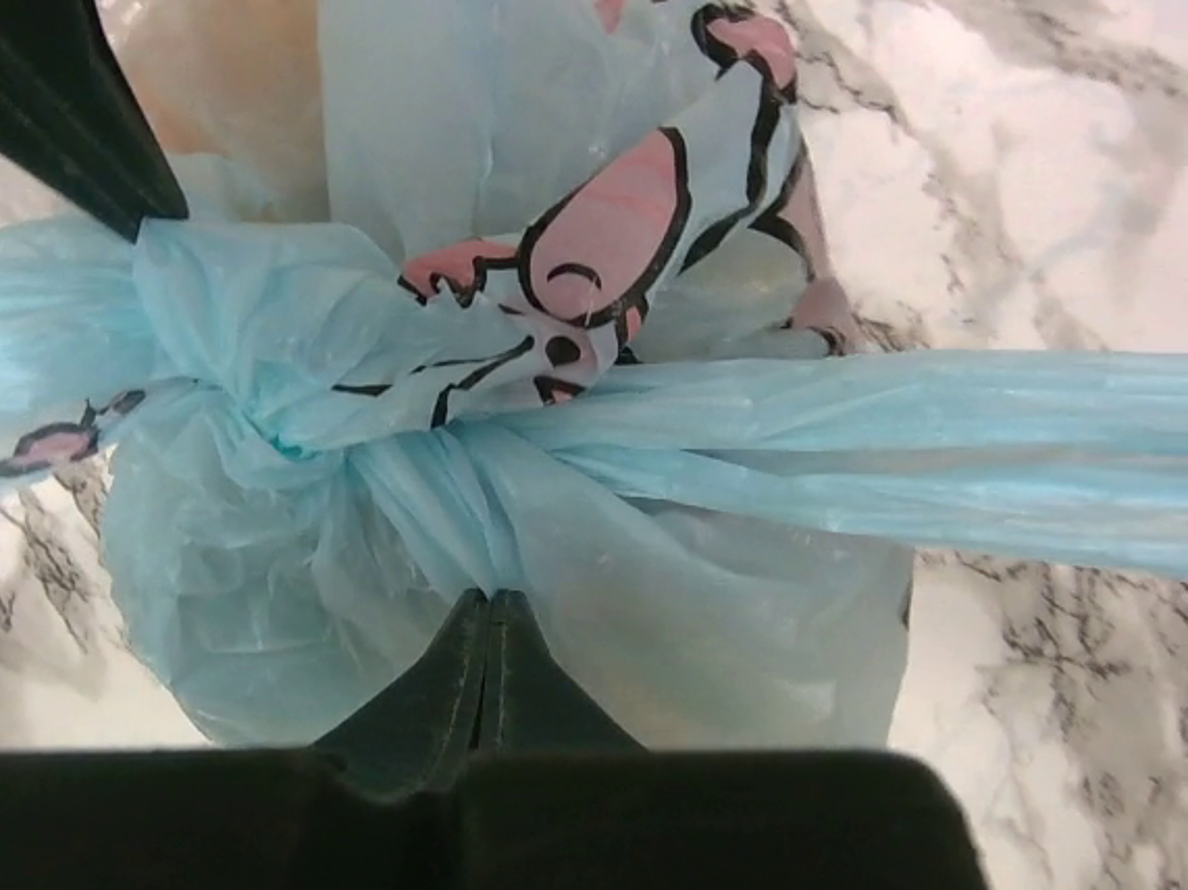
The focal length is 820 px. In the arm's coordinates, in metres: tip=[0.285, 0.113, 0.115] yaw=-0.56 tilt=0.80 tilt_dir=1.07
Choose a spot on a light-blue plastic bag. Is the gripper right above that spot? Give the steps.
Light-blue plastic bag: pixel (377, 414)
Going straight down, the gripper lands at: (529, 542)
Offset right in the picture ≈ -0.017 m
Offset up in the picture ≈ 0.035 m
Picture right, in the arm's axes = (cos(yaw), sin(yaw)) = (cos(-0.56), sin(-0.56)) = (0.847, -0.531)
Picture up, in the arm's axes = (-sin(yaw), cos(yaw)) = (0.531, 0.847)
Move = offset right × picture right + offset up × picture up = -0.017 × (0.847, -0.531) + 0.035 × (0.531, 0.847) = (0.004, 0.039) m
Target = tip + move = (0.285, 0.113) + (0.004, 0.039) = (0.289, 0.152) m
Distance to move = √(0.004² + 0.039²) = 0.039 m
Lined up (within 0.02 m)? 0.039 ≥ 0.02, so no
